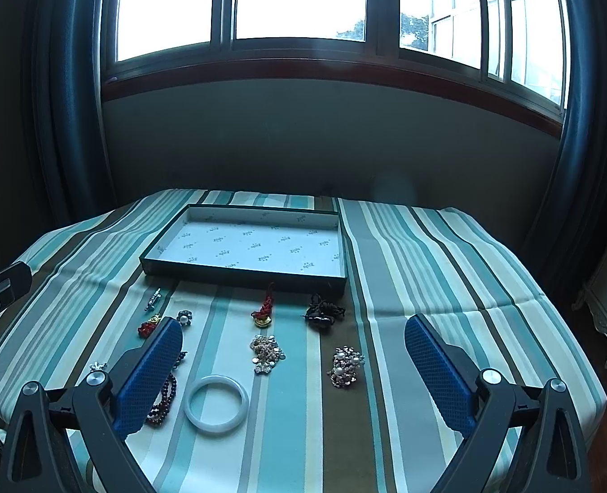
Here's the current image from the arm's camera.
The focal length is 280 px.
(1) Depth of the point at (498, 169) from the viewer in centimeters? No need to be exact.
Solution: 88
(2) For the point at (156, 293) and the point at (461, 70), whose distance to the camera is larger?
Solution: point at (461, 70)
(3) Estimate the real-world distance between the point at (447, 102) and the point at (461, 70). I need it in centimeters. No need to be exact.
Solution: 24
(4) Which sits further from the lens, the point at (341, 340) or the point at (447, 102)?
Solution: point at (447, 102)
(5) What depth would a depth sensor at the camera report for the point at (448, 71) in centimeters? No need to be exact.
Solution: 76
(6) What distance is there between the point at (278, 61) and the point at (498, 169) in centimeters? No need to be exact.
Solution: 92
